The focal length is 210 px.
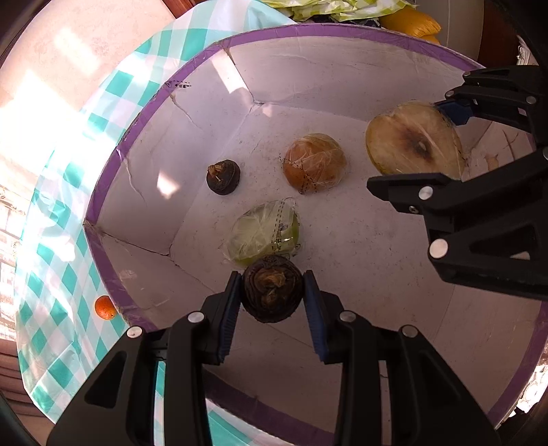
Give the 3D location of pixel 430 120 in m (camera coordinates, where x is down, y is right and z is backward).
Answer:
(-0.061, 0.091, -0.086)

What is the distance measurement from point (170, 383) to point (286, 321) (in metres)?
0.136

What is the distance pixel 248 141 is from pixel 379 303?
223 millimetres

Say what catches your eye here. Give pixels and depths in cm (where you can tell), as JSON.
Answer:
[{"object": "box", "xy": [144, 113], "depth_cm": 15.5}, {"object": "dark water chestnut", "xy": [272, 292]}]

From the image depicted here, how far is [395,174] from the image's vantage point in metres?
0.100

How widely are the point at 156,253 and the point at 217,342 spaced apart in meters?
0.178

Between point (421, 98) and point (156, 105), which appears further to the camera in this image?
point (156, 105)

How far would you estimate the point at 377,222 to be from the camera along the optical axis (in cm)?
17.0

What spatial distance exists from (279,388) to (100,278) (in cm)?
12.3

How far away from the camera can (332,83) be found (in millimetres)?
180

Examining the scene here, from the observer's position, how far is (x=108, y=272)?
10.5 centimetres

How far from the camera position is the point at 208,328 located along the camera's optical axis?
0.073 metres

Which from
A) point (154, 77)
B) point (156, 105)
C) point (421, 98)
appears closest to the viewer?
point (421, 98)

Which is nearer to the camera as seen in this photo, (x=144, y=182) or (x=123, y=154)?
(x=123, y=154)

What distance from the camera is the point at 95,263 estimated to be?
0.103 metres

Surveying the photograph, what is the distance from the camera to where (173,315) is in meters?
0.114

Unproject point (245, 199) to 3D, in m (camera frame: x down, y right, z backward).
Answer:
(-0.027, -0.029, -0.217)

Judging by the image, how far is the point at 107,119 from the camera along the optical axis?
30.8cm
